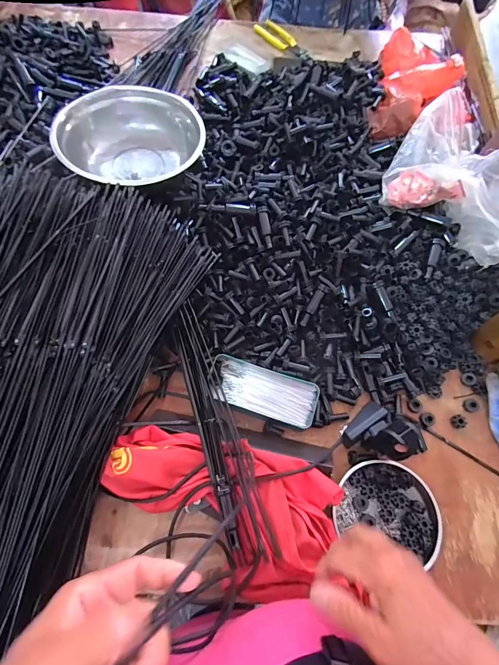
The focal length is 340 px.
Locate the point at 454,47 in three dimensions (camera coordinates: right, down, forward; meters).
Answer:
(0.462, -0.642, 0.767)

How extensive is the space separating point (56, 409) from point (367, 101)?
2.315ft

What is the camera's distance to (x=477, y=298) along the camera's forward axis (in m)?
0.530

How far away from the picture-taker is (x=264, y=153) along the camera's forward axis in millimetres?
605

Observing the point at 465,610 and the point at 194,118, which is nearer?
the point at 465,610

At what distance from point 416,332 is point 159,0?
6.847ft

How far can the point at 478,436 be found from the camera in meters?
0.493

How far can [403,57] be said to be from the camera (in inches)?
26.07

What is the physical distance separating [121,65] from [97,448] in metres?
0.847

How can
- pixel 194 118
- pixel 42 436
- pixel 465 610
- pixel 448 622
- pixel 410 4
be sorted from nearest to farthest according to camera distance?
pixel 448 622 < pixel 42 436 < pixel 465 610 < pixel 194 118 < pixel 410 4

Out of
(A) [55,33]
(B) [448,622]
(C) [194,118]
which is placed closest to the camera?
(B) [448,622]

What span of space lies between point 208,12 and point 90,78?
1.255 feet

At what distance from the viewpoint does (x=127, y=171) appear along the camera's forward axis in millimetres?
581

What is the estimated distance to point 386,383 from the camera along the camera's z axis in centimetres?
49.7

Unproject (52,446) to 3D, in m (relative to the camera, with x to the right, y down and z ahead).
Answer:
(-0.212, 0.123, 0.366)

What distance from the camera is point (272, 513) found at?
40.5 cm

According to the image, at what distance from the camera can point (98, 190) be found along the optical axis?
45.5 cm

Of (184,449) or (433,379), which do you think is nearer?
(184,449)

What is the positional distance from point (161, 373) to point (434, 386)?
0.404 metres

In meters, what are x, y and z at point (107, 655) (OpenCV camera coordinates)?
(-0.083, 0.188, 0.198)

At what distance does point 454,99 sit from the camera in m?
0.551

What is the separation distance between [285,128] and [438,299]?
15.53 inches

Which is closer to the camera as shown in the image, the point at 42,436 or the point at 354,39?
the point at 42,436
